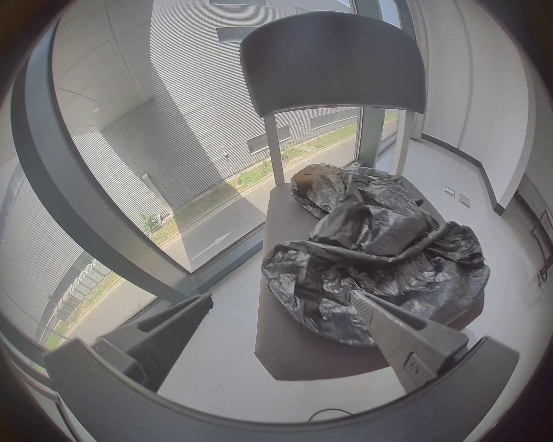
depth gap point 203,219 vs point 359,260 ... 41.8 cm
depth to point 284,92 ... 21.6 cm
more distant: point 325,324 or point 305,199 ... point 305,199
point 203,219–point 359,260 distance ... 58.0 cm
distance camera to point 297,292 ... 14.8 cm
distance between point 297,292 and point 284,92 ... 31.6 cm
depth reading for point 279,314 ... 16.7 cm
